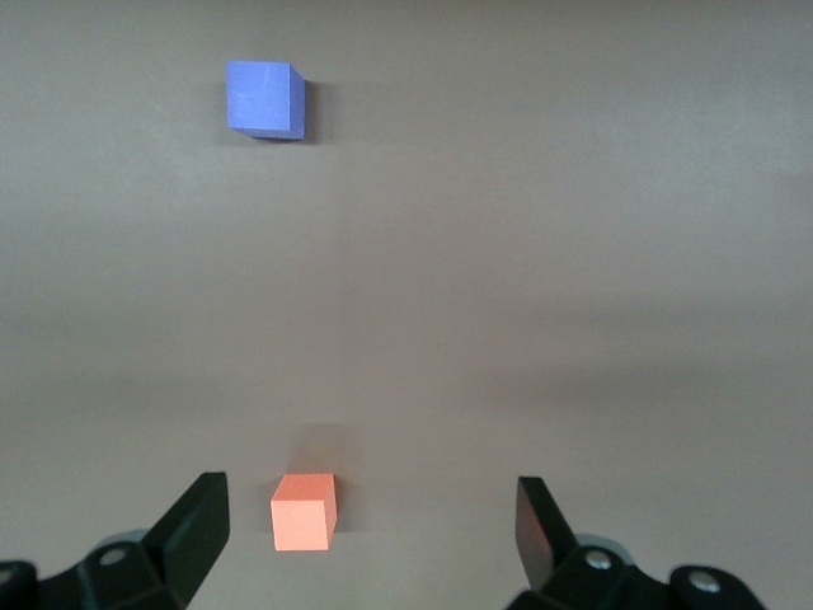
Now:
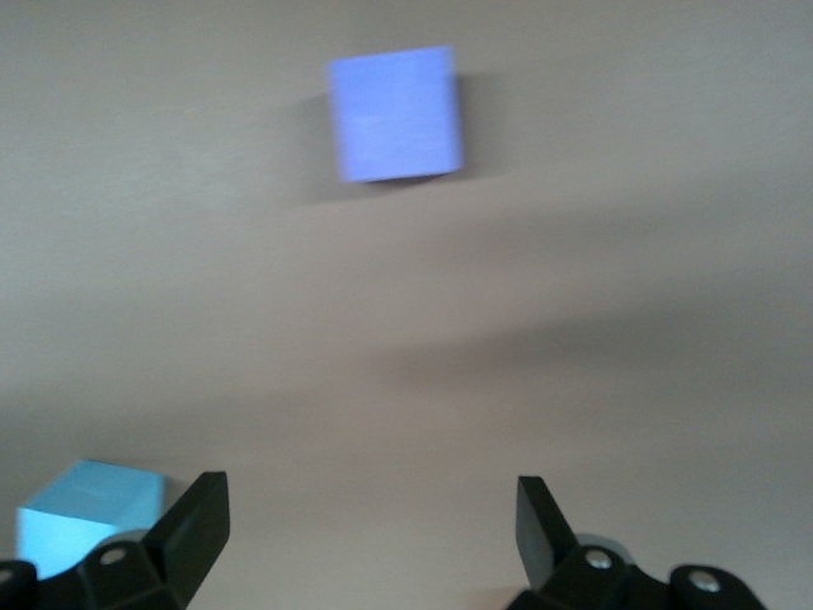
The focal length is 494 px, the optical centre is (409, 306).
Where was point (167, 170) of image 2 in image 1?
[133, 110]
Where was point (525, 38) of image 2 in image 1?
[354, 68]
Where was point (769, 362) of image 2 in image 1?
[487, 288]
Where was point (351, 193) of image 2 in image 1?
[243, 142]
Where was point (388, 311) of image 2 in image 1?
[256, 219]
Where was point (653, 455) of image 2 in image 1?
[414, 340]
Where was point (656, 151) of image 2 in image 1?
[425, 146]
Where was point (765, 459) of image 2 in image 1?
[483, 352]
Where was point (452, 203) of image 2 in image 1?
[303, 158]
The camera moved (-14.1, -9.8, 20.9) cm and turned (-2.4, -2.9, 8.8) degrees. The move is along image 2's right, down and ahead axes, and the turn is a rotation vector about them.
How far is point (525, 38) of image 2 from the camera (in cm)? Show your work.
In image 1: (354, 68)
Lens distortion: small
Corrected for the turn = (354, 68) rotated by (2.4, 2.9, -8.8) degrees = (340, 53)
Shift in x = 340 − 525 = -185 px
Pixels from centre = 340 − 409 = -69 px
Depth = (focal length × move right − pixels from centre × move ahead) / shift = (494 × (-14.1) − (-69) × 20.9) / (-185) = (-6965.4 − (-1442.1)) / (-185) = -5523.3 / (-185) = 29.9 cm
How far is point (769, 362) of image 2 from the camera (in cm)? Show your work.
In image 1: (487, 288)
Lens distortion: small
Corrected for the turn = (487, 288) rotated by (2.4, 2.9, -8.8) degrees = (508, 253)
Shift in x = 508 − 769 = -261 px
Pixels from centre = 508 − 409 = 99 px
Depth = (focal length × move right − pixels from centre × move ahead) / shift = (494 × (-14.1) − 99 × 20.9) / (-261) = (-6965.4 − 2069.1) / (-261) = -9034.5 / (-261) = 34.6 cm
